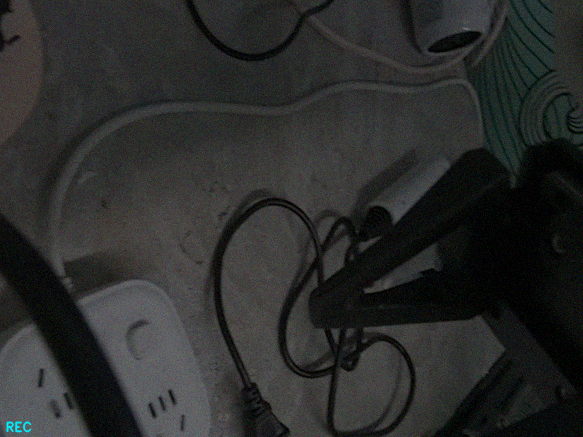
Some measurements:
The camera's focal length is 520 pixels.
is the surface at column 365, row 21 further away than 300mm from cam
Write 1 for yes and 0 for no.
1
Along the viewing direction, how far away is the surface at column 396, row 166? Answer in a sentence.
That's 515mm.
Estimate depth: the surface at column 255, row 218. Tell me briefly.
Somewhere near 364mm.
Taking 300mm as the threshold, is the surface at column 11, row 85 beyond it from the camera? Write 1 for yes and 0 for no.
0
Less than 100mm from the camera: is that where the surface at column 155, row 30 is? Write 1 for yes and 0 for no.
0
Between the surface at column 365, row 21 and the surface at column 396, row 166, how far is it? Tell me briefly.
Somewhere around 133mm.
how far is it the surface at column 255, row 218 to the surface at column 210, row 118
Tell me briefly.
Close to 70mm.
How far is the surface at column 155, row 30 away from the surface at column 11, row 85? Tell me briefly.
Roughly 121mm.
